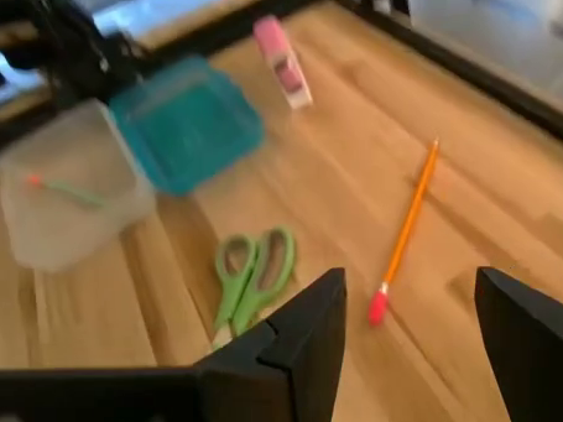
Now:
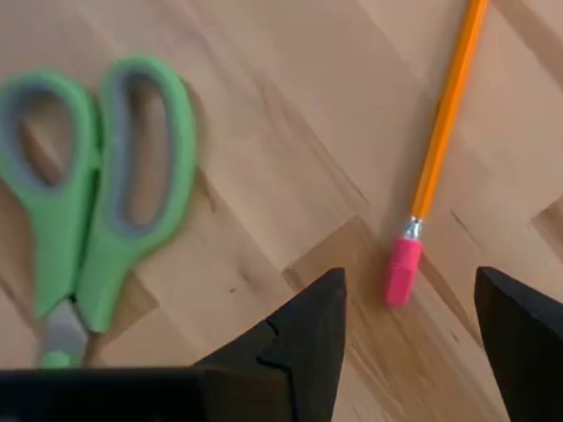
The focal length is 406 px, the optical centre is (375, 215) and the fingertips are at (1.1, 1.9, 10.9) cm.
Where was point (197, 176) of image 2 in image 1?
[291, 272]
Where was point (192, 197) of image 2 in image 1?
[288, 280]
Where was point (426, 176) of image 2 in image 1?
[391, 263]
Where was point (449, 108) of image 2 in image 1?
[403, 234]
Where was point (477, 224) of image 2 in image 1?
[416, 287]
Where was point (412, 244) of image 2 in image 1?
[382, 294]
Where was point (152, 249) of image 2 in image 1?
[267, 301]
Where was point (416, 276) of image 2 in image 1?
[384, 310]
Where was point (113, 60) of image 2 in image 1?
[267, 228]
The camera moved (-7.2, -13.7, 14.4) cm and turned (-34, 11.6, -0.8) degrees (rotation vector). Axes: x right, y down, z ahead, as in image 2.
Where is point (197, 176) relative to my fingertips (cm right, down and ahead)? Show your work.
Same point in image 1: (291, 272)
Lens distortion: small
With the camera's turn undone = (291, 272) rotated by (34, -11.6, 0.8) degrees = (184, 9)
Disparity in y = 9 − 176 = -167 px
Pixels from centre = 9 − 215 = -206 px
Depth = (focal length × move down − pixels from centre × move ahead) ÷ disparity = (406 × (-13.7) − (-206) × 14.4) ÷ (-167) = (-5562.2 − (-2966.4)) ÷ (-167) = -2595.8 ÷ (-167) = 15.5 cm
Right of the camera = (x − centre x) × depth ÷ focal length = (197 − 375) × 15.5 ÷ 406 = -6.8 cm
Down from the camera = (y − centre y) × depth ÷ focal length = (176 − 215) × 15.5 ÷ 406 = -1.5 cm
From the fingertips = (right, down, depth) − fingertips = (-6.8, -1.5, 15.5) − (1.1, 1.9, 10.9) = (-7.9, -3.4, 4.6) cm
Between the fingers? no
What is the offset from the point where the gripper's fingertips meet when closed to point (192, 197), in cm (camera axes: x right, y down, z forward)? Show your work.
Same point in image 1: (288, 280)
Lens distortion: small
With the camera's turn undone = (288, 280) rotated by (34, -11.6, 0.8) degrees = (182, 19)
Disparity in y = 19 − 197 = -178 px
Pixels from centre = 19 − 215 = -196 px
Depth = (focal length × move down − pixels from centre × move ahead) ÷ disparity = (406 × (-13.7) − (-196) × 14.4) ÷ (-178) = (-5562.2 − (-2822.4)) ÷ (-178) = -2739.8 ÷ (-178) = 15.4 cm
Right of the camera = (x − centre x) × depth ÷ focal length = (192 − 375) × 15.4 ÷ 406 = -6.9 cm
Down from the camera = (y − centre y) × depth ÷ focal length = (197 − 215) × 15.4 ÷ 406 = -0.7 cm
From the fingertips = (right, down, depth) − fingertips = (-6.9, -0.7, 15.4) − (1.1, 1.9, 10.9) = (-8.0, -2.6, 4.5) cm
Between the fingers? no
